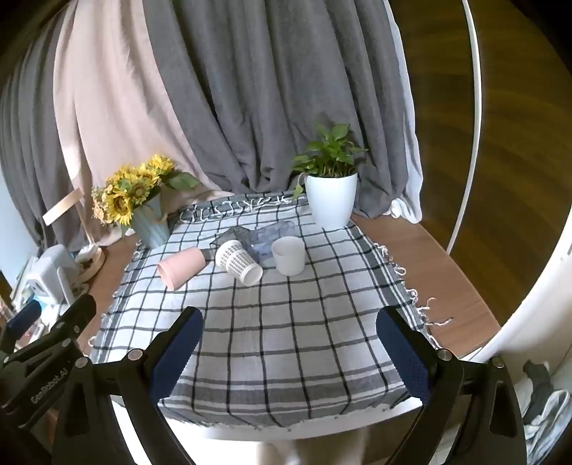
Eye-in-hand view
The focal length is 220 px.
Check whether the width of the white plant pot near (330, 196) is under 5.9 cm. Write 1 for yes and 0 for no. 0
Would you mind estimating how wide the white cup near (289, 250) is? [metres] 0.063 m or so.
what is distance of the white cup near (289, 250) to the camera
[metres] It's 0.437 m away.
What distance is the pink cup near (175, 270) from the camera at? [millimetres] I'd say 432 mm.
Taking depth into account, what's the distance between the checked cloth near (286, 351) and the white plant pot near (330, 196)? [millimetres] Best guess: 358 mm.
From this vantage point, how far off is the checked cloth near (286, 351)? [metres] Estimated at 0.328 m.
